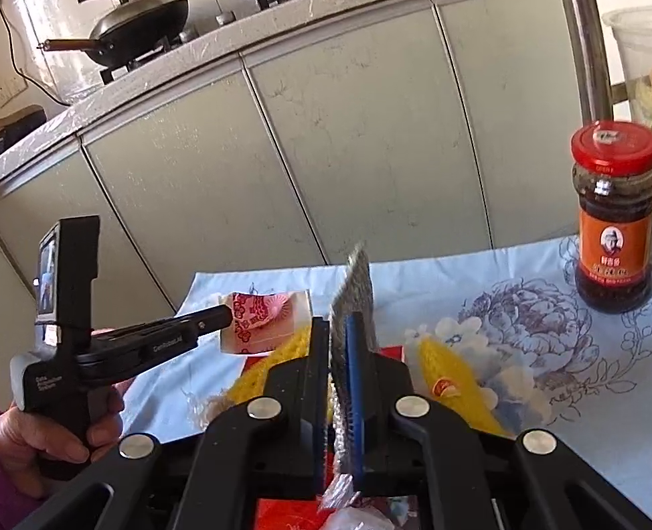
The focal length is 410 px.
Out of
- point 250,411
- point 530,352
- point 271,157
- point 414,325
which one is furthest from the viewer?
point 271,157

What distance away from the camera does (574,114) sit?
809 millimetres

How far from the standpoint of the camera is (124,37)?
0.813 metres

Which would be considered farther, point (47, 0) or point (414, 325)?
point (47, 0)

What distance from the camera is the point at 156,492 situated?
0.065 m

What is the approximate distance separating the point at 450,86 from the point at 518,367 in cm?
66.8

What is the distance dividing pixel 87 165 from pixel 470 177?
0.852 meters

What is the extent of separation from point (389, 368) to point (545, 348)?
0.228 m

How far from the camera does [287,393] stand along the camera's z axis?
9.3 centimetres

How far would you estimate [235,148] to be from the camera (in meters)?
0.793

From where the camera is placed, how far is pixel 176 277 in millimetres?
934

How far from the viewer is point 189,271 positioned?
92.7 centimetres

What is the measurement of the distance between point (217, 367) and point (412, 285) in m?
0.205

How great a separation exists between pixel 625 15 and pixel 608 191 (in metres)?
0.221

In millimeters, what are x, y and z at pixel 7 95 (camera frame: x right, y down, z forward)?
(-1215, -594, 1112)

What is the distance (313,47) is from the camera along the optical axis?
0.704m

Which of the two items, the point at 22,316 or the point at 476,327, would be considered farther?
the point at 22,316

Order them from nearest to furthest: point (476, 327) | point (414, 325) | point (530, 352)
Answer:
point (530, 352) → point (476, 327) → point (414, 325)

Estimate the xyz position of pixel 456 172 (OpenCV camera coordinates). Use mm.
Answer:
(287, -200, 862)

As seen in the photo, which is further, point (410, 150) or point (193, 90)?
point (410, 150)

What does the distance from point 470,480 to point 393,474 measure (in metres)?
0.015

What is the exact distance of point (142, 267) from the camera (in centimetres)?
91.1

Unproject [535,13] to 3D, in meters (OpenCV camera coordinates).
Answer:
(0.456, -0.529, 0.684)
